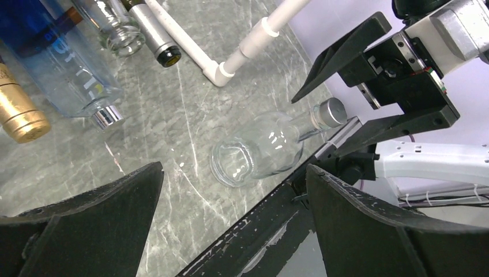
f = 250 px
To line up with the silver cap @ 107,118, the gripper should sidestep left.
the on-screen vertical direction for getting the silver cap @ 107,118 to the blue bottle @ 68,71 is up
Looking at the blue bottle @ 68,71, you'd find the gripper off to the right in this shot.
